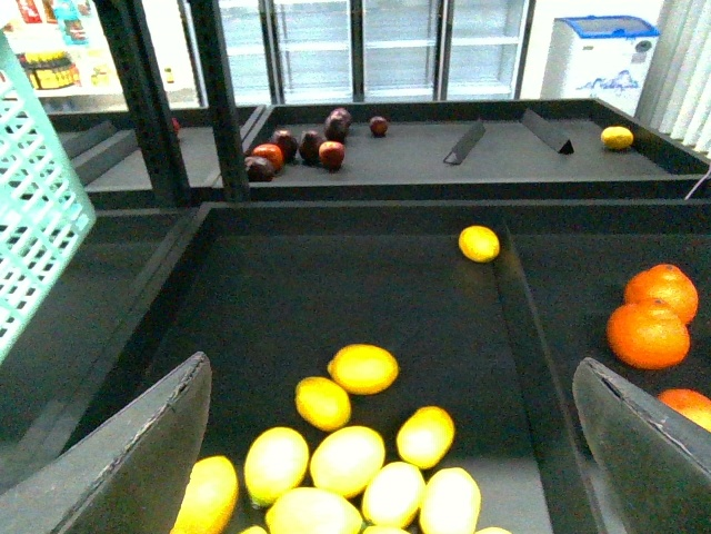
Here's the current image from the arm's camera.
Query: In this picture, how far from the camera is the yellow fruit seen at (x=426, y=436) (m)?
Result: 0.505m.
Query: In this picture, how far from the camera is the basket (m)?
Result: 0.389m.
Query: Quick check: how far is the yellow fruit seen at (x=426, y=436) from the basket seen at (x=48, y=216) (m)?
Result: 0.441m.
